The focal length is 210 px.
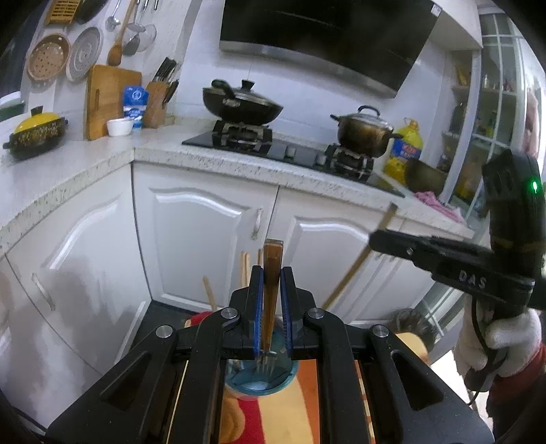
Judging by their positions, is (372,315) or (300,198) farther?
(372,315)

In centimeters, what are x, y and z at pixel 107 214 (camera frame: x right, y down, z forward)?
(-43.7, -2.0, 43.8)

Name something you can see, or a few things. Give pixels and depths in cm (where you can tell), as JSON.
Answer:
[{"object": "blue cup", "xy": [261, 381]}, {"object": "brown wooden handle", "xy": [271, 273], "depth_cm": 11.5}]

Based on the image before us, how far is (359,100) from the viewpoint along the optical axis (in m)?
0.891

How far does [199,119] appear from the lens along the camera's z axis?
0.942 m

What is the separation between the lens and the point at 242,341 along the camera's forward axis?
0.068m

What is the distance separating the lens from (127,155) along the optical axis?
44.3 centimetres

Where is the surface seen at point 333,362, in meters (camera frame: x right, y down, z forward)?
(0.020, 0.044, 0.053)

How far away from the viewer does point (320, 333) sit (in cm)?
6.8

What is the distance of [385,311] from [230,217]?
34.40 inches

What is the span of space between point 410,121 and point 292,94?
2.076 ft

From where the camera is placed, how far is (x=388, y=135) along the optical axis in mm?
666

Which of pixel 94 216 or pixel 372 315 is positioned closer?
pixel 94 216

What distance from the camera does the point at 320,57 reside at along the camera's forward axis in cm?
71.0

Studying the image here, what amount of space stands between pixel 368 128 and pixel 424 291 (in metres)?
0.826

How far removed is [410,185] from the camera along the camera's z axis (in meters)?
0.779

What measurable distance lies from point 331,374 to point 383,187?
0.720 m
